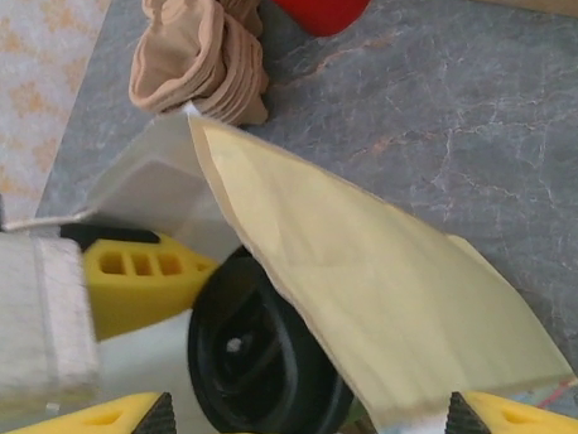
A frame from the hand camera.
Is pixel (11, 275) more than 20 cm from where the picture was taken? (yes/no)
no
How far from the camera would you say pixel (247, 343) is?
The distance from the camera to pixel (247, 343) is 19 cm.
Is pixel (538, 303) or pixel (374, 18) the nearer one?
Depth-wise, of pixel (538, 303) and pixel (374, 18), the nearer is pixel (538, 303).
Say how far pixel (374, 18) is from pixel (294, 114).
Measured point to point, pixel (374, 18) and pixel (294, 114) are 11 cm apart.
